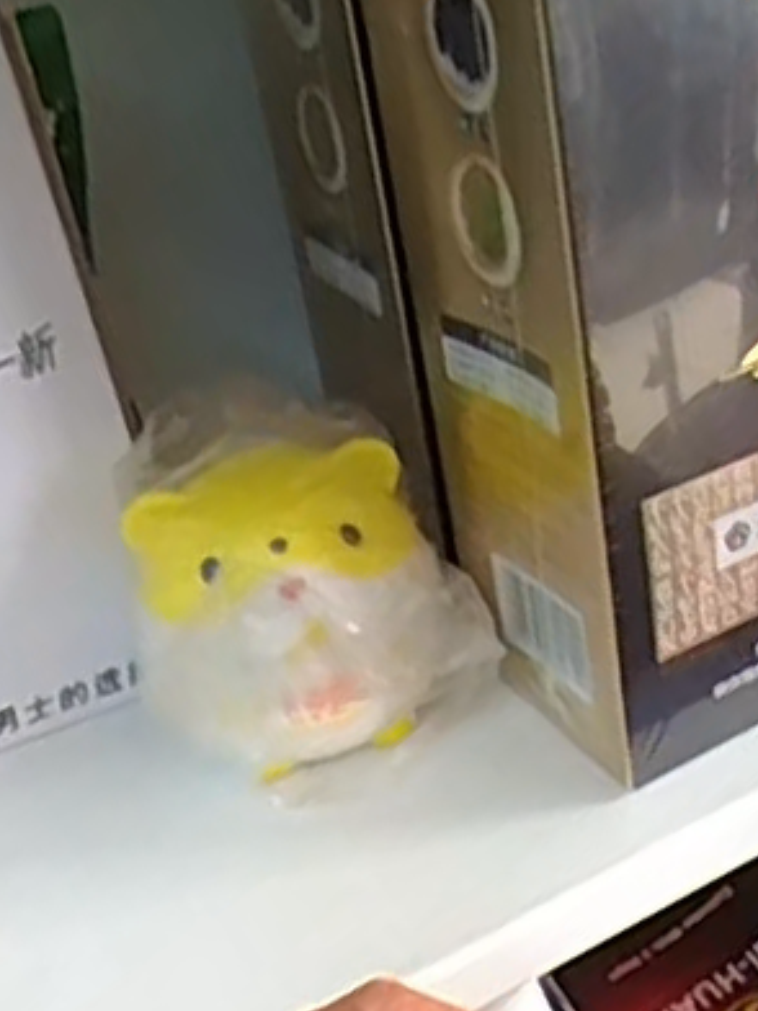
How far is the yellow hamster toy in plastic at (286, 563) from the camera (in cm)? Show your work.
Edges: (275, 398), (275, 783)
Actual size ≈ 10.2 cm
Size in pixels = 783 − 398 = 385 px
Focal length ≈ 1450 px
Distance = focal length × actual size ÷ size in pixels = 1450 × 10.2 ÷ 385 = 38.4 cm
